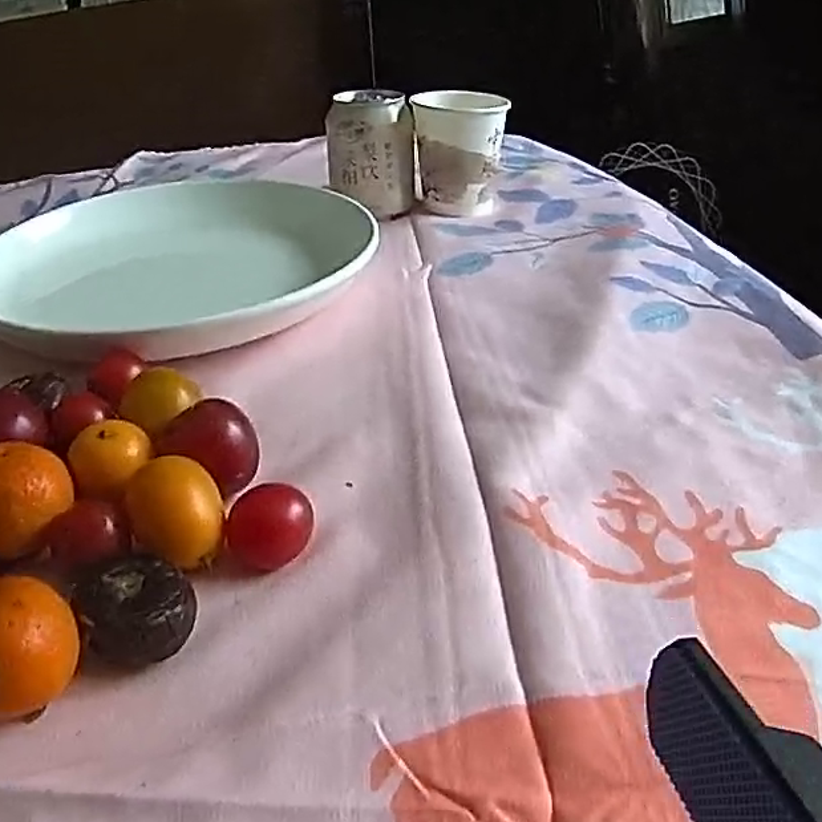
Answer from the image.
Question: Estimate the camera's range to the orange @ (x=16, y=626). I need it in cm. Answer in JSON.
Answer: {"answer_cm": 21.9}

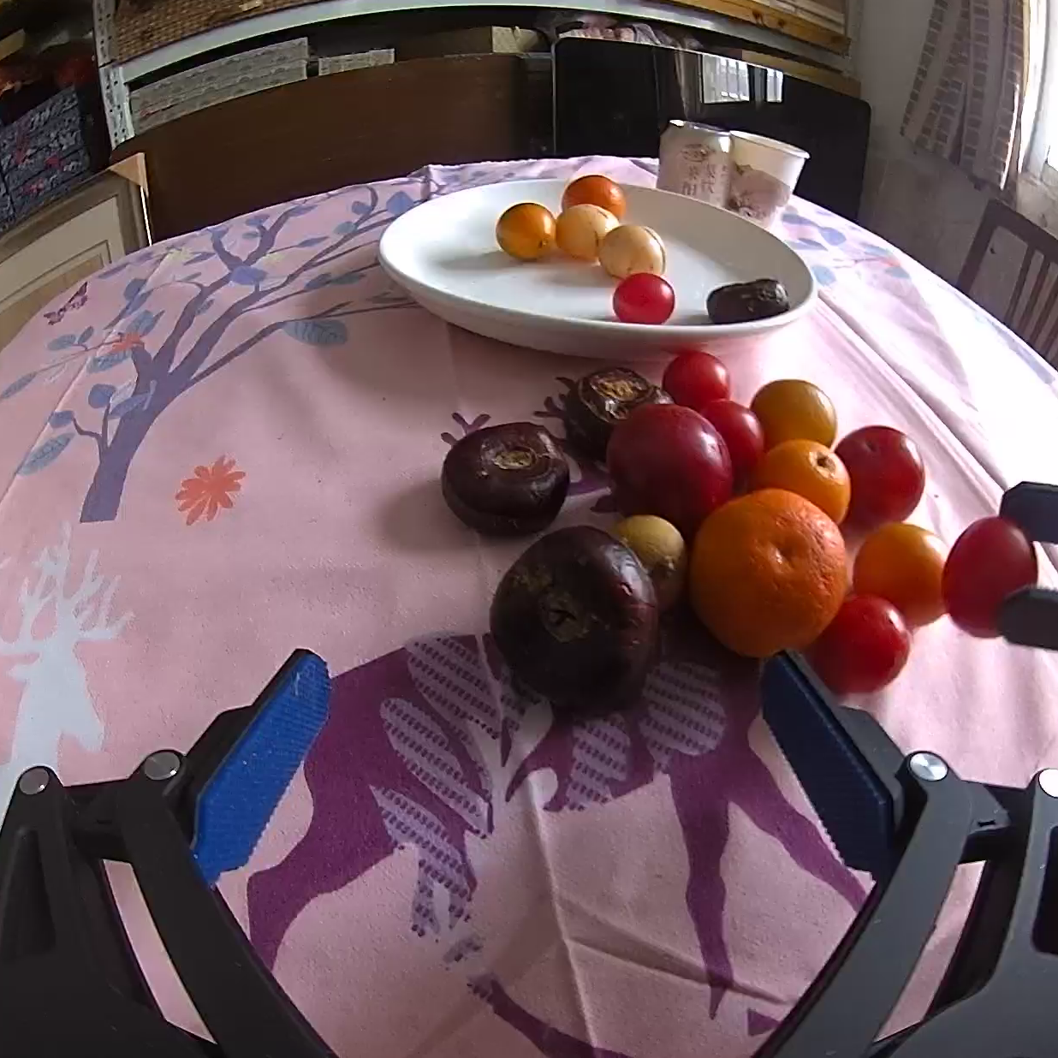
Question: Estimate the camera's range to the tomato @ (x=989, y=561). I need it in cm. Answer in JSON.
Answer: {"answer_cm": 9.2}

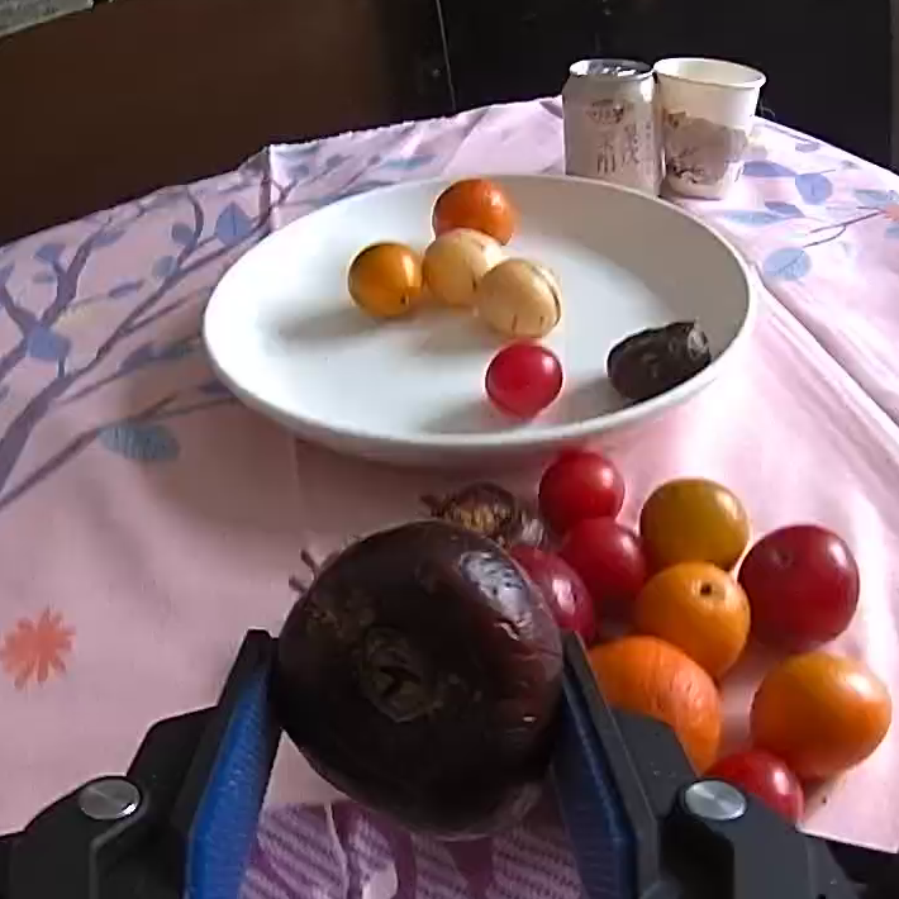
Question: Estimate the camera's range to the dark purple fruit @ (x=417, y=670). I need it in cm. Answer in JSON.
Answer: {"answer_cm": 10.2}

